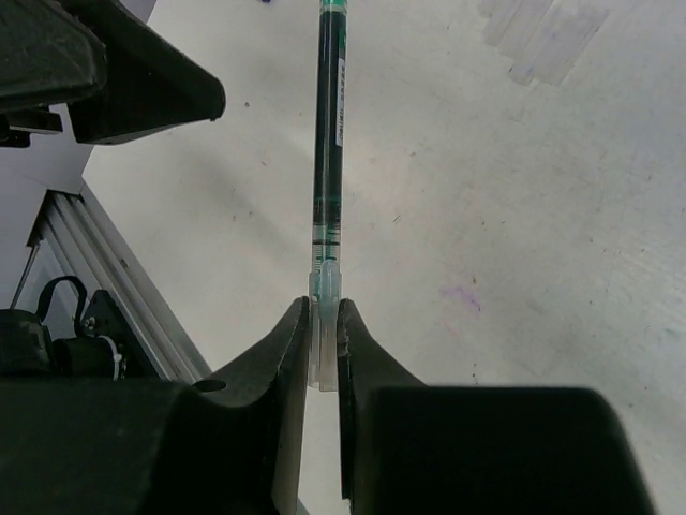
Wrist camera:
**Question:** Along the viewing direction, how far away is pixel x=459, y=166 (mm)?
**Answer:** 262

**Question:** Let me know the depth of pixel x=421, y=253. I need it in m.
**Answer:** 0.269

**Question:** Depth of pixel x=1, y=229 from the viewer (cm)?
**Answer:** 58.8

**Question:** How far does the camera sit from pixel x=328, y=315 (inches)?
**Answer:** 5.6

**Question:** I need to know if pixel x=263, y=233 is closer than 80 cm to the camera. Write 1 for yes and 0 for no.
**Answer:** 1

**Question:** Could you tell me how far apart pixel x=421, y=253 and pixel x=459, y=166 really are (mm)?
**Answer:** 59

